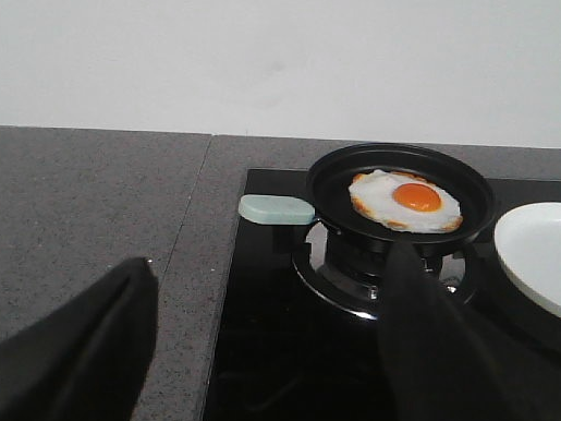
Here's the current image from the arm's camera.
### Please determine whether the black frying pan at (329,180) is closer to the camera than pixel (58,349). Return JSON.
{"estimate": false}

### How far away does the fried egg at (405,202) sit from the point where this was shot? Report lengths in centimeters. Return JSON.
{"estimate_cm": 47.5}

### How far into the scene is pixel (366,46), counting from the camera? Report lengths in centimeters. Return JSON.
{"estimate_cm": 67.8}

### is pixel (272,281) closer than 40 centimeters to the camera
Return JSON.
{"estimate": false}

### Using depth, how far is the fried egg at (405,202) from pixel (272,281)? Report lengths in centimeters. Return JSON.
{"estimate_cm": 14.2}

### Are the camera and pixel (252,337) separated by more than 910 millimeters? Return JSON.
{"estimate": false}

